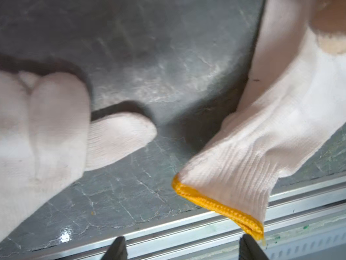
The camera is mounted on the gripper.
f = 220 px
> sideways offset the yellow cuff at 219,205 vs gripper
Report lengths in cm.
2.4 cm to the right, roughly.
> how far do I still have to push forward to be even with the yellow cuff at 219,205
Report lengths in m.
0.045 m.
